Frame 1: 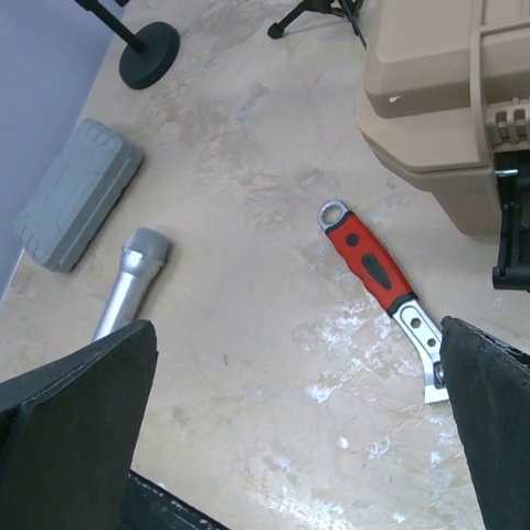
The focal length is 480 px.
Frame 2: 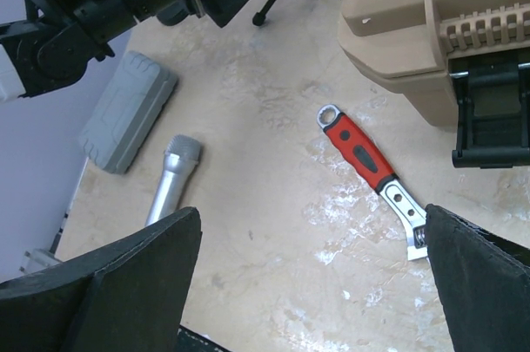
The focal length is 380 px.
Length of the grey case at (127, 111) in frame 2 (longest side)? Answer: About 196 millimetres
